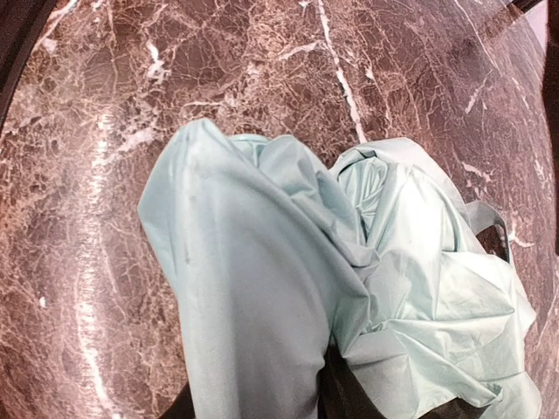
The z-distance from the camera to the spot at pixel (165, 130) is 13.7 centimetres.
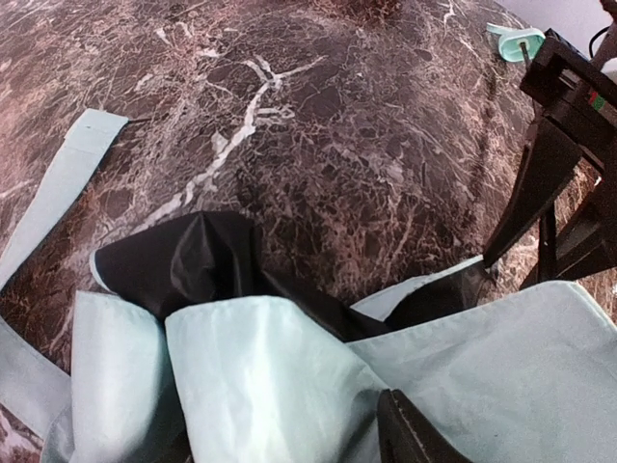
The z-distance from the camera to the spot at pixel (49, 133) is 14.4 centimetres.
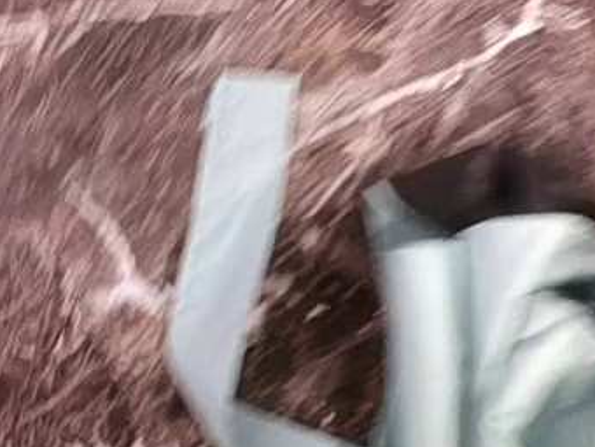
The z-distance from the camera to the spot at pixel (235, 190) is 21.2 centimetres.
